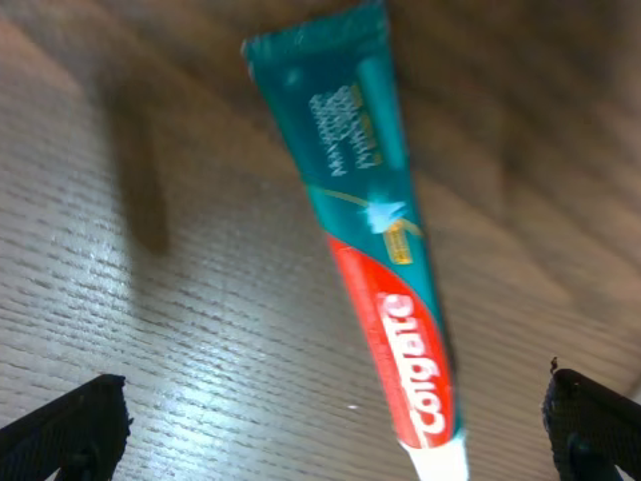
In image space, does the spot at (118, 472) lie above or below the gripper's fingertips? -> Below.
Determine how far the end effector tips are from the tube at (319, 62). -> 7.5 cm.
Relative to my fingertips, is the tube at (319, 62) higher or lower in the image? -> Higher.
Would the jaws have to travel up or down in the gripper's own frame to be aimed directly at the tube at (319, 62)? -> Up.
